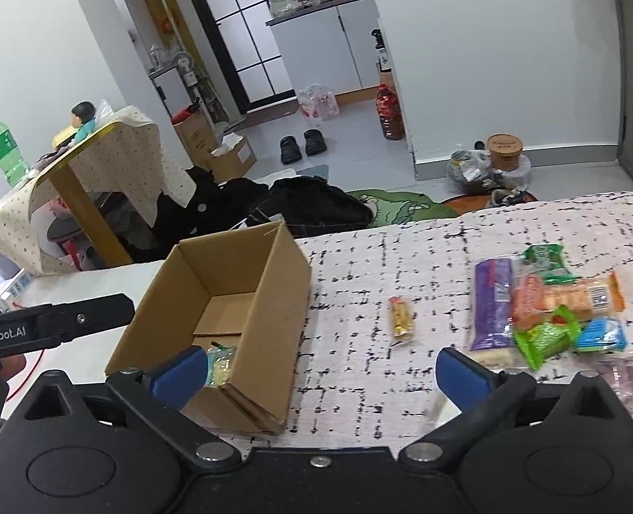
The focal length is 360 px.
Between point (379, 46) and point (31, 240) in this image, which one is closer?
point (31, 240)

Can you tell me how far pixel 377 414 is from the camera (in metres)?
0.29

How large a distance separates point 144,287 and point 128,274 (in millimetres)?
83

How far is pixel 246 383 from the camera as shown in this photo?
0.26m

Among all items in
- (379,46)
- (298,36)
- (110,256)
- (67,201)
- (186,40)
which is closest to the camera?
(67,201)

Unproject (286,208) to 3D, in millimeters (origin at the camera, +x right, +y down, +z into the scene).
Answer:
(-92, -150, 1099)

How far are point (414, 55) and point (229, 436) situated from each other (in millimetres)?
1282

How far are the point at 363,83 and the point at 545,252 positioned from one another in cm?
231.7

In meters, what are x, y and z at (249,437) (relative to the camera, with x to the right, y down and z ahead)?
(-0.065, 0.173, 0.309)

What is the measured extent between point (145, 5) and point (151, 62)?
2.242 ft

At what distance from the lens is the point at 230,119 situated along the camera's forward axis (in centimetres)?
304.8

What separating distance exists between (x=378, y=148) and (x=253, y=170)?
0.74 meters

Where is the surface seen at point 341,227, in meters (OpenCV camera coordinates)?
(0.078, -0.095, 1.129)

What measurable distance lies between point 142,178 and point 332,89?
168.4 centimetres

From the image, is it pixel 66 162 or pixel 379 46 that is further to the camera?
pixel 379 46

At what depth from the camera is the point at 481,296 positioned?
0.31 m

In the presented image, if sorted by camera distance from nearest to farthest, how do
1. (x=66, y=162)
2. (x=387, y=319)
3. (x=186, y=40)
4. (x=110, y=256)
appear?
(x=387, y=319)
(x=66, y=162)
(x=110, y=256)
(x=186, y=40)

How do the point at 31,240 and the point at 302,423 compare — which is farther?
the point at 31,240

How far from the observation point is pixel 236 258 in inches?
17.04

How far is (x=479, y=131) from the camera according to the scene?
4.028ft

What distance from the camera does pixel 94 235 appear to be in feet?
3.05

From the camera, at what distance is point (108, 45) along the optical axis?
1.23 meters

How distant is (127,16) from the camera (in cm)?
215.5
